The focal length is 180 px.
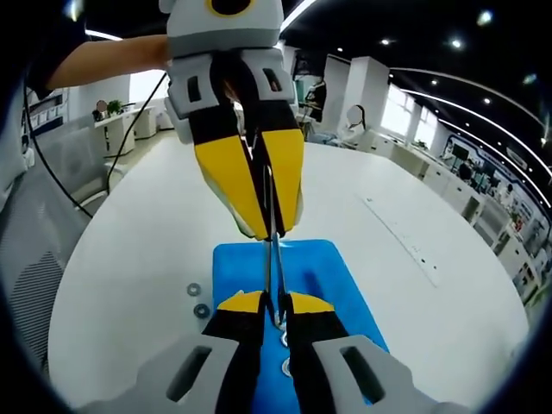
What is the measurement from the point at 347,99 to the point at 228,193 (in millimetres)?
4673

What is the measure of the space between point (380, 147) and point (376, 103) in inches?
58.37

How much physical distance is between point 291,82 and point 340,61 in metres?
5.120

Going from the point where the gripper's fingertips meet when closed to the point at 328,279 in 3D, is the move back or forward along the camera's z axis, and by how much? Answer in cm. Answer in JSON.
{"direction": "forward", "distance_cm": 5.6}

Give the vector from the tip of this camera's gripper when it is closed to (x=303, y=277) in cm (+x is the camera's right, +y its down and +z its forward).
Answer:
(2.6, 1.7, 8.0)

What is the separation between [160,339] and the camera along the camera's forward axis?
113 mm

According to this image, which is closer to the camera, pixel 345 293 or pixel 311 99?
pixel 345 293

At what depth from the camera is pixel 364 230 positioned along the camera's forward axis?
1.004 feet

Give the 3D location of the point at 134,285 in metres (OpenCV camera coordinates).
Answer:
(-0.166, 0.086, 0.149)

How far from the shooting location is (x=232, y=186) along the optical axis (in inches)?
2.88

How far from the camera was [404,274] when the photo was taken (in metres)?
0.225

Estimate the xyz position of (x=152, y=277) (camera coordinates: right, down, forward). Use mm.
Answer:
(-147, 78, 166)

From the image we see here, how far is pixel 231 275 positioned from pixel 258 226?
0.117 meters

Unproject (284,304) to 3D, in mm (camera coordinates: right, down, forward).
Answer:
(3, 52, 91)

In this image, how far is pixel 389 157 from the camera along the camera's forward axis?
252.5 centimetres

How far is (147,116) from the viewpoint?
275.0cm

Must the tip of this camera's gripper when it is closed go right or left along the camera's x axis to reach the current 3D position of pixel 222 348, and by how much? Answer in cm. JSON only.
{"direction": "left", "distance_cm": 2.3}

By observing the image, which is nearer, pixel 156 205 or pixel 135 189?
pixel 156 205

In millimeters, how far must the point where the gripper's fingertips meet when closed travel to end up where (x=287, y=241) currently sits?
64

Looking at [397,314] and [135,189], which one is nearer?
[397,314]

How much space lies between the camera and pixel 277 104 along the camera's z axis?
0.086m

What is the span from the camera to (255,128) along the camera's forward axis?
8.4cm

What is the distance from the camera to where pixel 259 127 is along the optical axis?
0.081 metres

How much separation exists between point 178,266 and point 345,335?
19.6 centimetres

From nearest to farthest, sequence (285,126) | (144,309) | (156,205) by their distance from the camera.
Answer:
(285,126) → (144,309) → (156,205)

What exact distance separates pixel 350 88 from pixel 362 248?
4.535 m

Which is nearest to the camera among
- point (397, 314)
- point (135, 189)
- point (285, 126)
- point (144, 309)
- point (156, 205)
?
point (285, 126)
